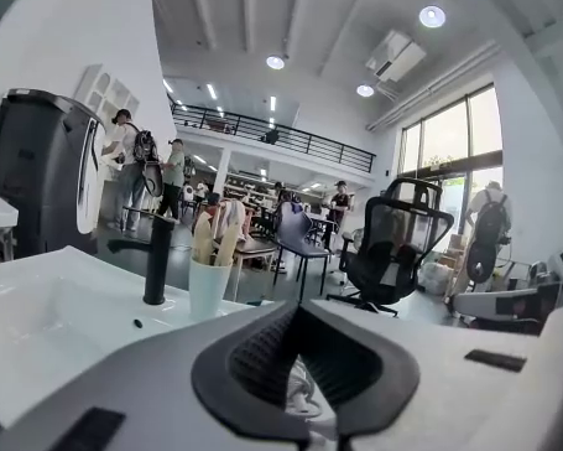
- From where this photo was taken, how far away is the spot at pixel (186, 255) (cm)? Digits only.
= 201.0
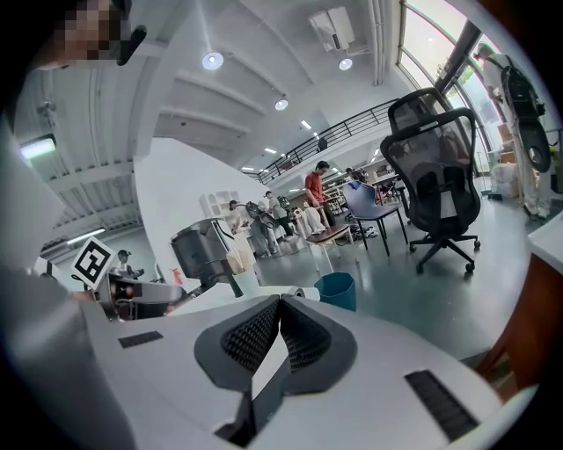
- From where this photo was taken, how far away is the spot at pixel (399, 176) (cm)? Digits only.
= 57.0
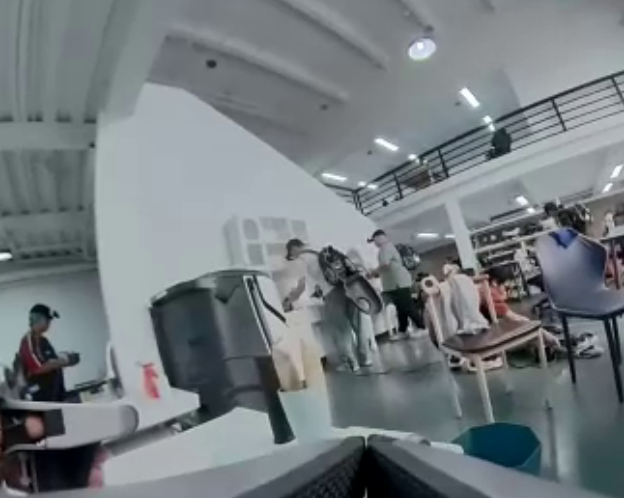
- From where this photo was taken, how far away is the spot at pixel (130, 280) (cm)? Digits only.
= 171.3
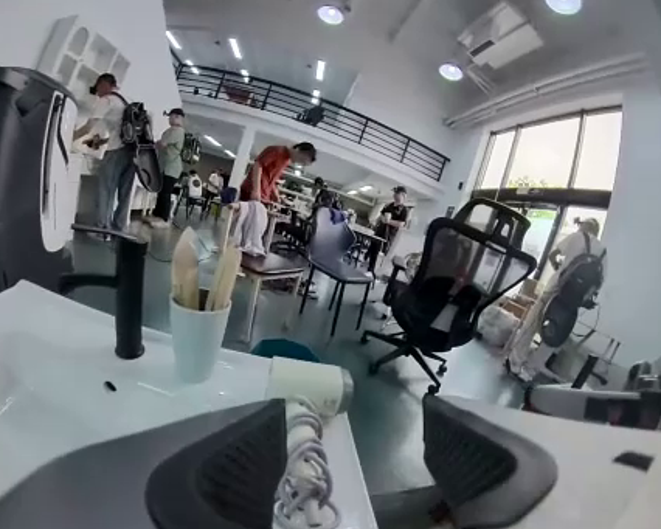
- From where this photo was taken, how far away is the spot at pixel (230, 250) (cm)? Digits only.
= 29.9
